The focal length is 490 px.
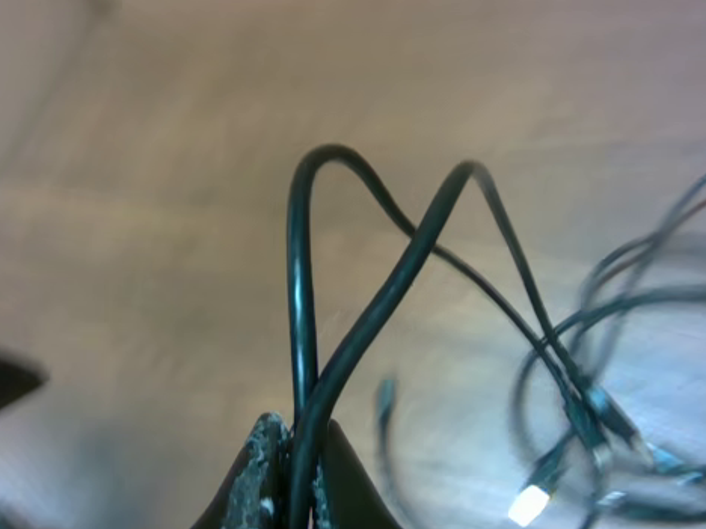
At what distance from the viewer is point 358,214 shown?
0.457m

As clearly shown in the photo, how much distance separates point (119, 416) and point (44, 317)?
0.213m

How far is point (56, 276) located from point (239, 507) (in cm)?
66.2

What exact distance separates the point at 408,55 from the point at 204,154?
264 millimetres

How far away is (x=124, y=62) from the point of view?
2.580 feet

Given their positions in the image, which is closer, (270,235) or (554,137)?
(554,137)

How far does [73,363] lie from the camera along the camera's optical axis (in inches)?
20.62

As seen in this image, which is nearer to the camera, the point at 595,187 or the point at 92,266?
the point at 595,187

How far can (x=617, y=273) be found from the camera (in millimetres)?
349

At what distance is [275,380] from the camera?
41.6cm

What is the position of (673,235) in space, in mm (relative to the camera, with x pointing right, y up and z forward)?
(214, 19, 346)

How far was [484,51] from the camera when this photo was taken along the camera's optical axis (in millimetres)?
482

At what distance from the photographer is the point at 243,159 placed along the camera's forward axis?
21.88 inches

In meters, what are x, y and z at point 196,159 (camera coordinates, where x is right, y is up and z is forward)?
(-0.194, 0.131, 0.592)

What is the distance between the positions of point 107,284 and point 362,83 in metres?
0.374

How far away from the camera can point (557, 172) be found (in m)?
0.398

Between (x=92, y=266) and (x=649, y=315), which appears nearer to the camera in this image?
(x=649, y=315)
